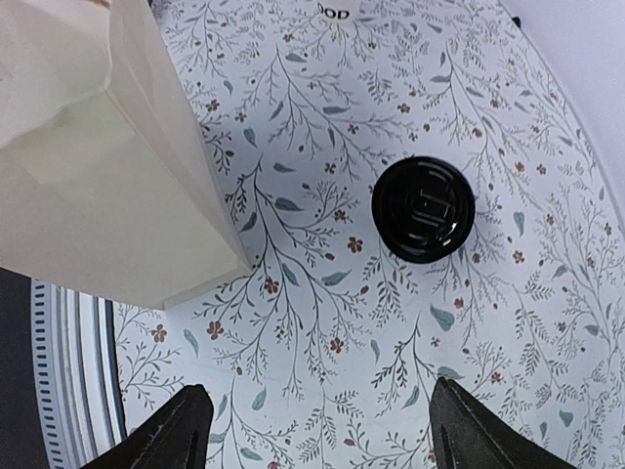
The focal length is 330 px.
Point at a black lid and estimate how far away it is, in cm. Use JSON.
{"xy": [422, 202], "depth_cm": 28.1}
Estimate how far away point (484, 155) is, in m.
0.384
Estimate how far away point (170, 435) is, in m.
0.068
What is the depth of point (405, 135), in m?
0.389
